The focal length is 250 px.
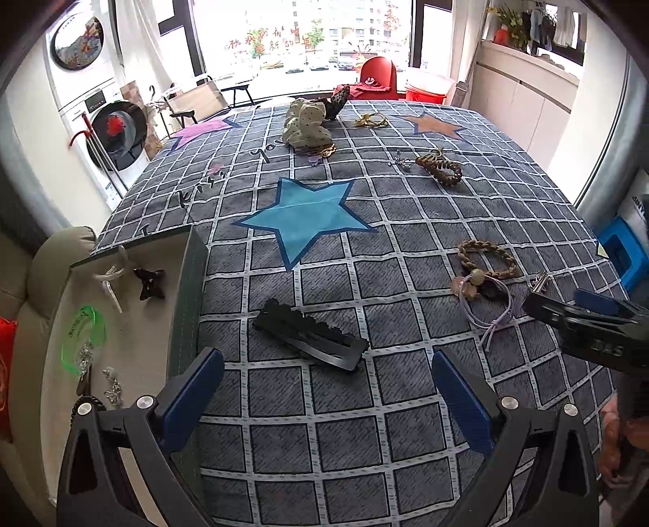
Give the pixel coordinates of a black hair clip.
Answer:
[310, 335]

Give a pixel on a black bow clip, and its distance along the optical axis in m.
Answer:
[150,282], 0.179 m

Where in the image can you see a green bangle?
(83, 337)

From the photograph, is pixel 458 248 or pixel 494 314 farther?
pixel 458 248

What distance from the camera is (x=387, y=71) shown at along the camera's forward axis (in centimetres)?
121.9

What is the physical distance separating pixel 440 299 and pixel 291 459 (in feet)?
0.513

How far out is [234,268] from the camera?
0.684 ft

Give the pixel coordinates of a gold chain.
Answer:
(371, 121)

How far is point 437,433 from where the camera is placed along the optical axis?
12.7 centimetres

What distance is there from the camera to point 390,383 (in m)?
0.150

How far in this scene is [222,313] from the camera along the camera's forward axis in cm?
18.4

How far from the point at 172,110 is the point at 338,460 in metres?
1.783

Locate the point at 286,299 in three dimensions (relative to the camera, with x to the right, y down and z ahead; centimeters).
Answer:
(-3.0, 1.7, 18.8)

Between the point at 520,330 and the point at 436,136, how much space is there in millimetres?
340

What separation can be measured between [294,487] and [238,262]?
0.600 ft

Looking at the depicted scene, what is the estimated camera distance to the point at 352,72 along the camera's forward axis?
1.610m

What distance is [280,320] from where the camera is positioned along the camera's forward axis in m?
0.174

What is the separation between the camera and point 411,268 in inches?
7.76

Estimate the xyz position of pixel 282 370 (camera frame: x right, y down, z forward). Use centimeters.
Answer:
(-3.0, 6.2, 15.9)

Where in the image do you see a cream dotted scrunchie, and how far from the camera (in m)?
(304,126), 0.299 m

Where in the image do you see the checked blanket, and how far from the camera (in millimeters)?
(406, 227), 223 millimeters

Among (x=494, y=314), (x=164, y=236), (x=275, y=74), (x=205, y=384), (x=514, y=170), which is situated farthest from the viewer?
(x=275, y=74)

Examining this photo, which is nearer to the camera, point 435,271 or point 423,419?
point 423,419
